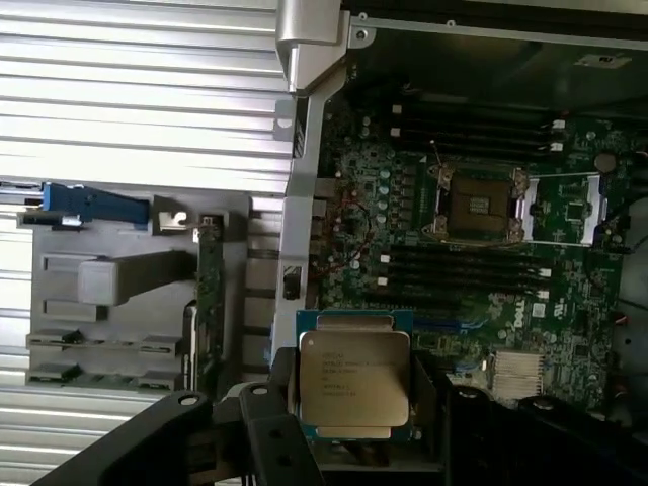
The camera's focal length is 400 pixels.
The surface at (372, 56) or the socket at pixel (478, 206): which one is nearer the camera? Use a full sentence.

In the comparison between the surface at (372, 56) and the socket at pixel (478, 206), the closer to the camera is the surface at (372, 56).

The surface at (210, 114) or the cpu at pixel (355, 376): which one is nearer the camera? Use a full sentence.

In the comparison between the surface at (210, 114) and the cpu at pixel (355, 376), the closer to the camera is the cpu at pixel (355, 376).

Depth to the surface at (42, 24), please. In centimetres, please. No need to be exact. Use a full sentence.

The range from the camera to the surface at (42, 24) is 39 cm.

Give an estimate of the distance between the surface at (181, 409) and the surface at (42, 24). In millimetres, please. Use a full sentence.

The surface at (181, 409) and the surface at (42, 24) are 470 mm apart.

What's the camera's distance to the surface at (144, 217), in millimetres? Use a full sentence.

The surface at (144, 217) sits 356 mm from the camera.

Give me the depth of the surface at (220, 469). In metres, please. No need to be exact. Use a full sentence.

The estimated depth of the surface at (220, 469) from the camera is 0.10 m.

